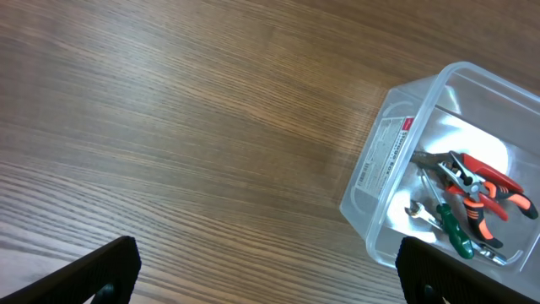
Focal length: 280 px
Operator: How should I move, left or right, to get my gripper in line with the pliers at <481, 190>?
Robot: right
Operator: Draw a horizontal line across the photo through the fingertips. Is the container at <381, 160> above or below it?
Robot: above
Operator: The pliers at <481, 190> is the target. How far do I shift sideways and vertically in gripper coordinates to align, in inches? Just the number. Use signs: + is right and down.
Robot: (10.3, 4.6)
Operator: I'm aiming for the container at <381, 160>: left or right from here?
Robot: right
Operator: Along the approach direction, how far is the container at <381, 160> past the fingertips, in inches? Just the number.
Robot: 6.5
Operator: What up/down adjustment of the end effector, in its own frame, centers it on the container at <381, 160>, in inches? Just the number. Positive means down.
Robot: 2.0
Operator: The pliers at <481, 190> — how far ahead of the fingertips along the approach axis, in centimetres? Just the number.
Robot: 21.1
